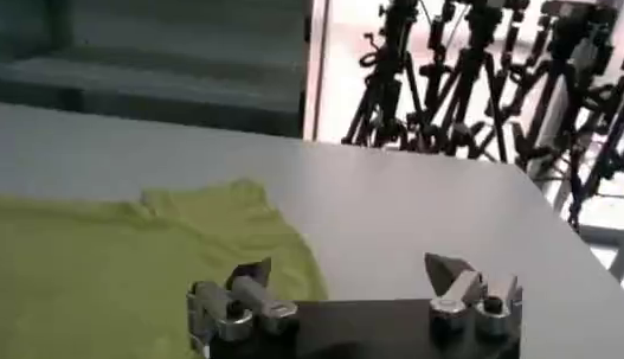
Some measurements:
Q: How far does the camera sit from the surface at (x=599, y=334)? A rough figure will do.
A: 35 cm or so.
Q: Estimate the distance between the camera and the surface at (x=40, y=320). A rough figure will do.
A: It's about 33 cm away.
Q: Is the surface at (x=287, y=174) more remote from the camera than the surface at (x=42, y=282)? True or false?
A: true
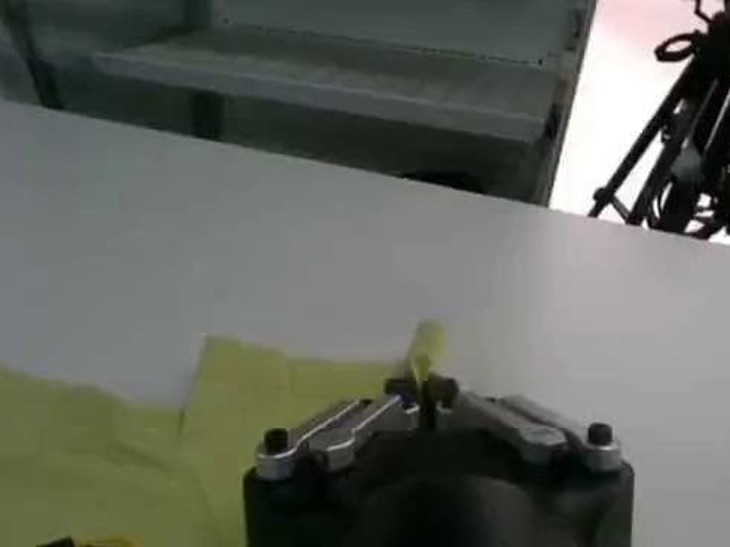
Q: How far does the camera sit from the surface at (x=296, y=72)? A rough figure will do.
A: 97 cm or so.
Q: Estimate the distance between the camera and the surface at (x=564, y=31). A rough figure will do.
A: It's about 97 cm away.
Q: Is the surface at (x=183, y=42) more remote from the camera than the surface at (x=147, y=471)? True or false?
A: true
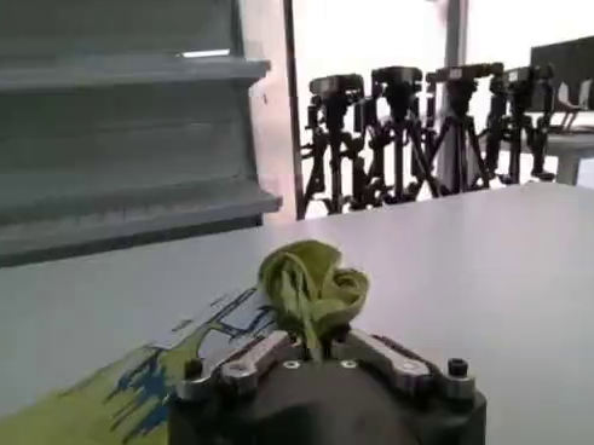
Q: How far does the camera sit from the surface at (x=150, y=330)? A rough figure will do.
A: 35 cm or so.
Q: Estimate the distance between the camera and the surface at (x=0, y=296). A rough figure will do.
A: It's about 45 cm away.
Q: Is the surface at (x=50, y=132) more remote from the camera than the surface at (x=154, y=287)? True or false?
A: true
